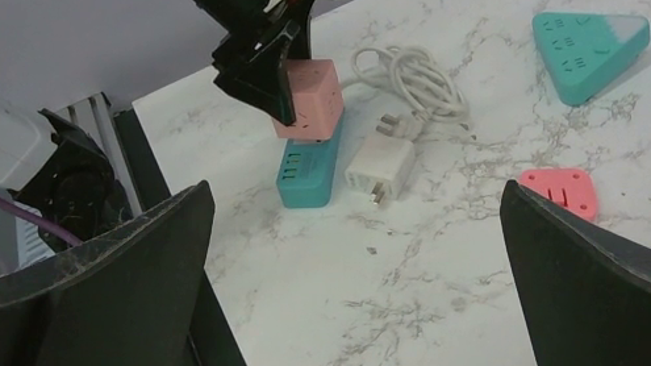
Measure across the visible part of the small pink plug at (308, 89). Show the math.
Physical span ≈ 8.0 cm
Edge pixels: (308, 61), (308, 140)
Apparent span = 140 − 61 = 79 px
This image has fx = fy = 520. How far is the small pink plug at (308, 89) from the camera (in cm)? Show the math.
Depth = focal length × physical span ÷ apparent span = 520 × 8.0 ÷ 79 = 52.7 cm
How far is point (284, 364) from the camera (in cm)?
40.7
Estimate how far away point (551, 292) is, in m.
0.111
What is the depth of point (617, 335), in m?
0.082
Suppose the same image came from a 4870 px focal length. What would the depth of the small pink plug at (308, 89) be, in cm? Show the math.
Depth = focal length × physical span ÷ apparent span = 4870 × 8.0 ÷ 79 = 493.2 cm
